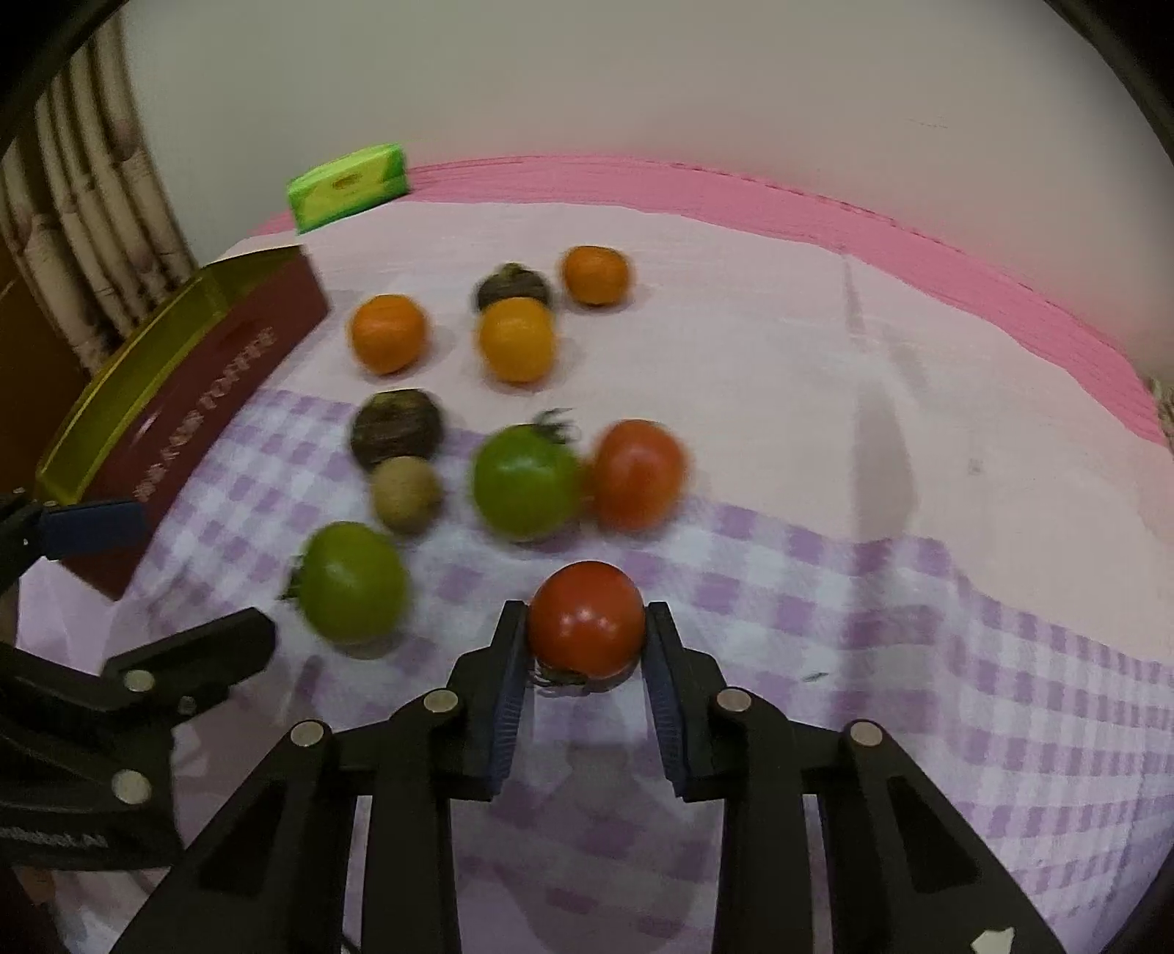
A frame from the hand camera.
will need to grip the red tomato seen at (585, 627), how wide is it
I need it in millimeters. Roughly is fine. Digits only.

28

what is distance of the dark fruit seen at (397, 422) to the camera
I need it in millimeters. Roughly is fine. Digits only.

148

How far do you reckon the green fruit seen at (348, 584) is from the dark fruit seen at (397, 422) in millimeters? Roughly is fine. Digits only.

65

